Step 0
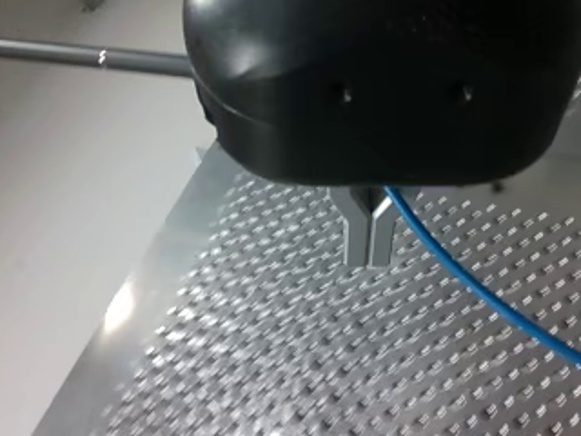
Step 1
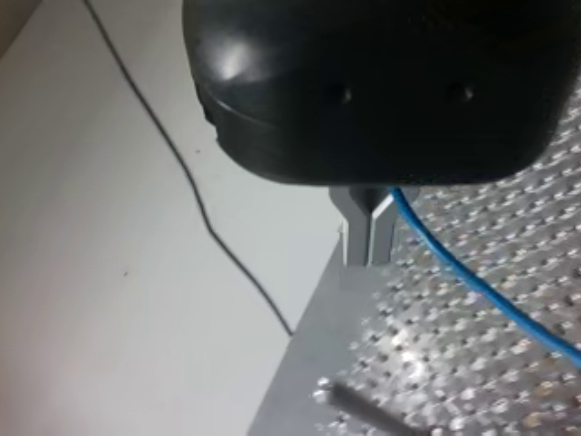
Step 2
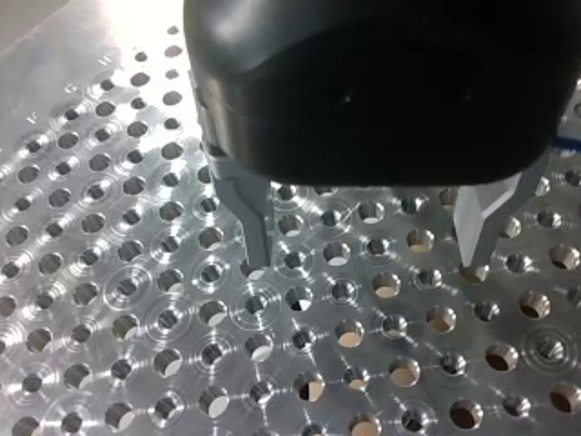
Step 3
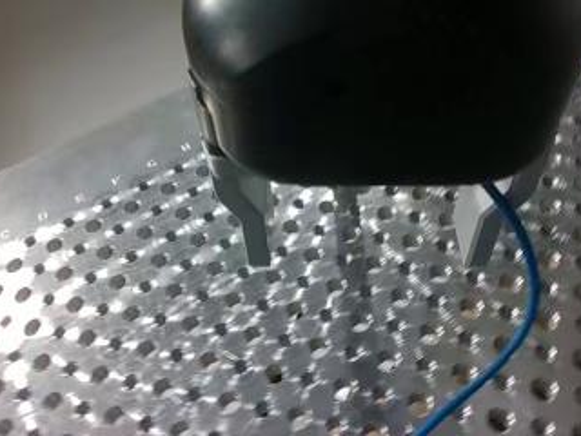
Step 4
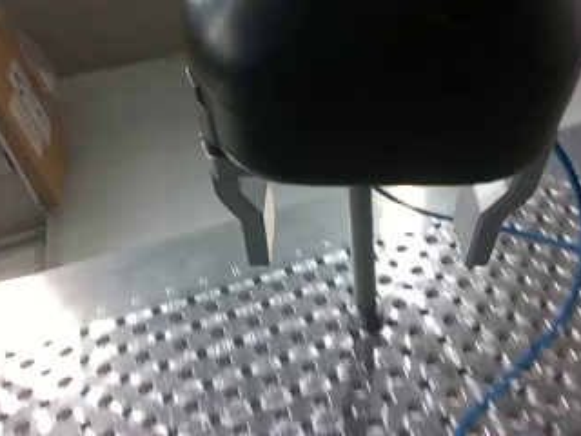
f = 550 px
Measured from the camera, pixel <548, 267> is 0.31 meters away.
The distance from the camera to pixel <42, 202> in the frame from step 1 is 1.74 meters.
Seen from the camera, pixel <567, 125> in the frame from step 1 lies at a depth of 0.40 meters.
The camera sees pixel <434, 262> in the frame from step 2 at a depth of 0.18 meters.
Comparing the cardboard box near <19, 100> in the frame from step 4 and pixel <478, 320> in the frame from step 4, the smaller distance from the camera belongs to pixel <478, 320> in the frame from step 4.
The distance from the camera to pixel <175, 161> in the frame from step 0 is 1.60 meters.
